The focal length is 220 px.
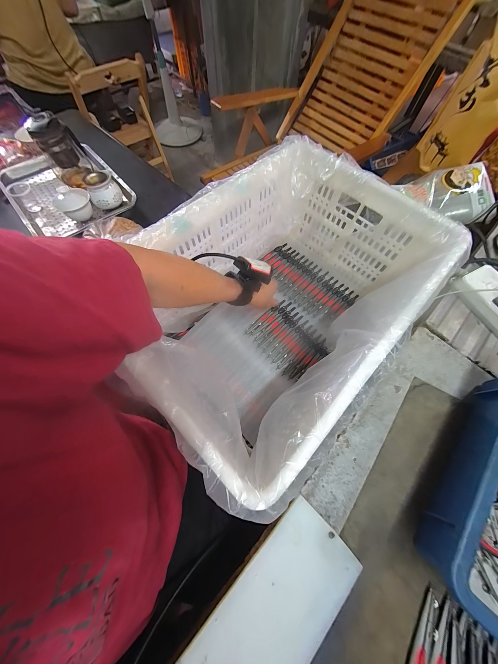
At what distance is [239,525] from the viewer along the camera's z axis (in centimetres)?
31.8

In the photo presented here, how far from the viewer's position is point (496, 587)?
24.4 cm

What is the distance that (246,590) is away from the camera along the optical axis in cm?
23.5

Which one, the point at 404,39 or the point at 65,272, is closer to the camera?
the point at 65,272

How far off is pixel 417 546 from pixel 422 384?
198 mm

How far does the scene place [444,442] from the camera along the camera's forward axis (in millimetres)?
304

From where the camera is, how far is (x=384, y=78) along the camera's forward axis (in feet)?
2.93

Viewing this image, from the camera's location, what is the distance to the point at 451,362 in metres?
0.35

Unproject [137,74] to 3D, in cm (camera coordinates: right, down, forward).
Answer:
(-51.5, -118.4, 101.7)

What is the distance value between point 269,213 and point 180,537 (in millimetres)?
610

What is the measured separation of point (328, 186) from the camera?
0.43m

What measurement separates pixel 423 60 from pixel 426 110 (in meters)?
1.12

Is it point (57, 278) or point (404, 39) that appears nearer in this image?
point (57, 278)

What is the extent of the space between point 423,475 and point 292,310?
0.36m

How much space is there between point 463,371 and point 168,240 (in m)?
0.50

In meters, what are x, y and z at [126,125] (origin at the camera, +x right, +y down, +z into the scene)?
(-0.654, -1.098, 1.176)

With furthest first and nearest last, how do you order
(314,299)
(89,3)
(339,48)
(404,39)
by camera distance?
(89,3) > (339,48) > (404,39) > (314,299)

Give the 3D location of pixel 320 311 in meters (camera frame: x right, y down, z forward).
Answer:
(0.172, -0.050, 0.533)

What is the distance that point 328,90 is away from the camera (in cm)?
99.1

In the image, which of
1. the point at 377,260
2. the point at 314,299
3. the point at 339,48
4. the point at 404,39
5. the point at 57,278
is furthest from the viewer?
the point at 339,48

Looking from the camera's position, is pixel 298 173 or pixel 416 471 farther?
pixel 298 173

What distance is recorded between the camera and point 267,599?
23.3 centimetres

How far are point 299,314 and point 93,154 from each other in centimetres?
76.4
